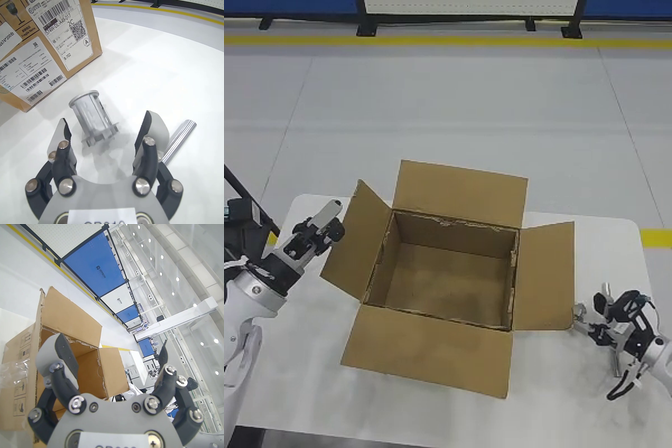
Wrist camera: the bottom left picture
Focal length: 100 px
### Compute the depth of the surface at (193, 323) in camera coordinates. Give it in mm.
7888 mm

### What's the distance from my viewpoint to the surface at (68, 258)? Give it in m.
1.943 m

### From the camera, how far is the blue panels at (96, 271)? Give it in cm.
237.1 cm

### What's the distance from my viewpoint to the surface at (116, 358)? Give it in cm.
55.1 cm

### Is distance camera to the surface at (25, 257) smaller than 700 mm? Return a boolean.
false

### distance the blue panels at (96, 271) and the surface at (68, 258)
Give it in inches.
25.6 in

